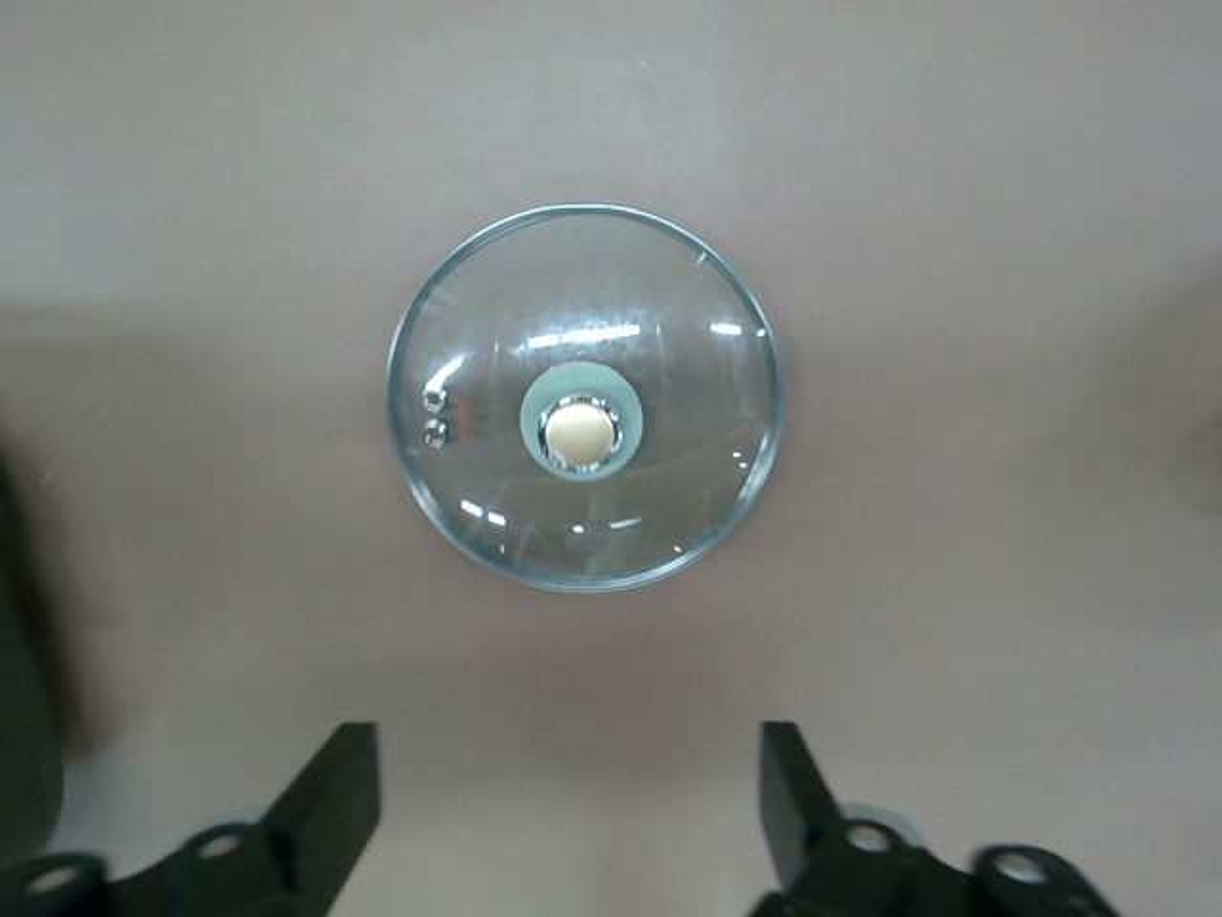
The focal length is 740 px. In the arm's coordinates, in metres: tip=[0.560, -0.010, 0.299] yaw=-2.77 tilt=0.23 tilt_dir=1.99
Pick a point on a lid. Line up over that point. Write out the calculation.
Lid: pixel (587, 381)
Spot straight below the gripper: (592, 425)
Gap right in the picture ~ -0.002 m
Gap up in the picture ~ 0.021 m
Picture right, in the arm's axes = (cos(yaw), sin(yaw)) = (cos(-2.77), sin(-2.77)) = (-0.932, -0.363)
Picture up, in the arm's axes = (-sin(yaw), cos(yaw)) = (0.363, -0.932)
Move = gap right * picture right + gap up * picture up = -0.002 * (-0.932, -0.363) + 0.021 * (0.363, -0.932) = (0.009, -0.019) m
Goal = tip + move = (0.560, -0.010) + (0.009, -0.019) = (0.569, -0.029) m
Distance to move = sqrt(0.009**2 + (-0.019)**2) = 0.021 m
Lined up to begin with (within 0.02 m)? 0.021 >= 0.02, so no
